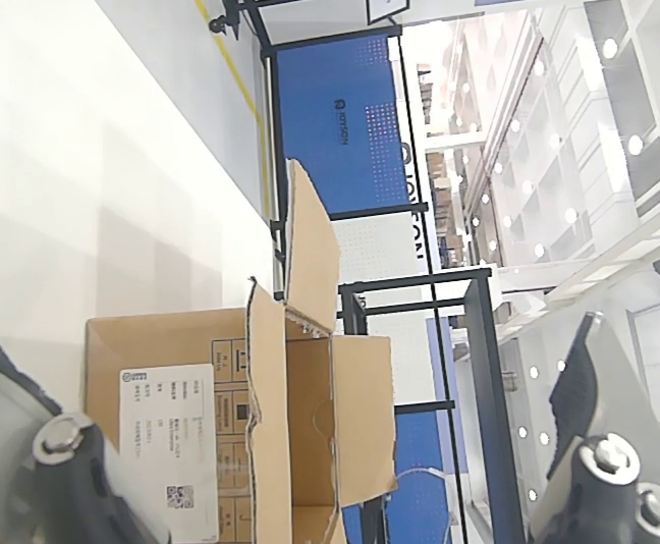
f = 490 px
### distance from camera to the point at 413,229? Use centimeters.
352.0 cm

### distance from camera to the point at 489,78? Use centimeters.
532.2 cm

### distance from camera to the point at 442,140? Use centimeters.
539.7 cm

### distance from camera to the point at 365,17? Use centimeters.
365.6 cm

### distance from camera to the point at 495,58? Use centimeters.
514.7 cm

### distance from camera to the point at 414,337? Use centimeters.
335.1 cm

